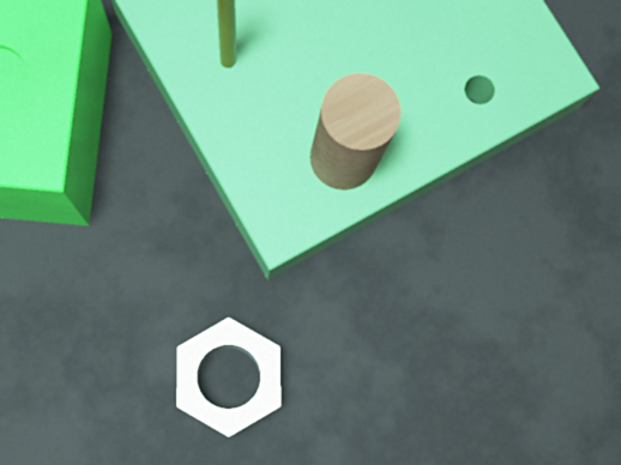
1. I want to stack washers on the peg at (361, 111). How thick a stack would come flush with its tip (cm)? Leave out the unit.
4.4
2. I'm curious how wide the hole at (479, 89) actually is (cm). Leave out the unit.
1.0
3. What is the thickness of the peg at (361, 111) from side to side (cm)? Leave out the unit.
2.2
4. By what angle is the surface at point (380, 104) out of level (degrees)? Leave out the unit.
0
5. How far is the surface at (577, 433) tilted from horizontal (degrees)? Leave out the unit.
0
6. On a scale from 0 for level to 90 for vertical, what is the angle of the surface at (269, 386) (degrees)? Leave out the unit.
0
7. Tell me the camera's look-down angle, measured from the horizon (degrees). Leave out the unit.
77
